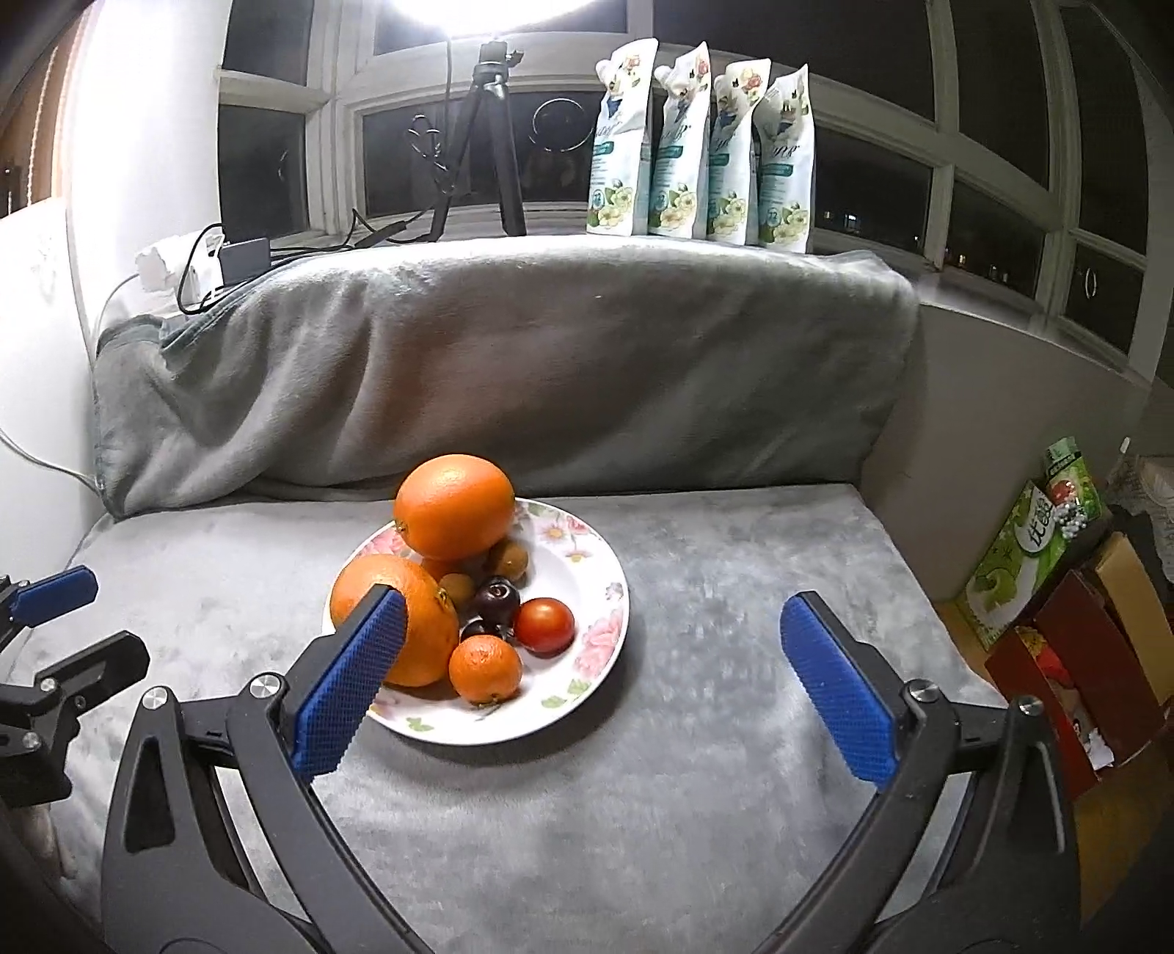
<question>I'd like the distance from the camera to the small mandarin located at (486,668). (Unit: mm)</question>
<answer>The camera is 195 mm from the small mandarin located at (486,668).</answer>
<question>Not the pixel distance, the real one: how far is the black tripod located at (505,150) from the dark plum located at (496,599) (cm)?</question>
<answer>34.4 cm</answer>
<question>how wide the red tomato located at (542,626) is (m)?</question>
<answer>roughly 0.033 m</answer>
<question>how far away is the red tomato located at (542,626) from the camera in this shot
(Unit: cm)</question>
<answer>I'd estimate 22.9 cm.</answer>
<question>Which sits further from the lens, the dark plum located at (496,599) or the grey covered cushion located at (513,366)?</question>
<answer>The grey covered cushion.</answer>
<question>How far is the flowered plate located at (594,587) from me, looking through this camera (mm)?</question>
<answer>The camera is 257 mm from the flowered plate located at (594,587).</answer>
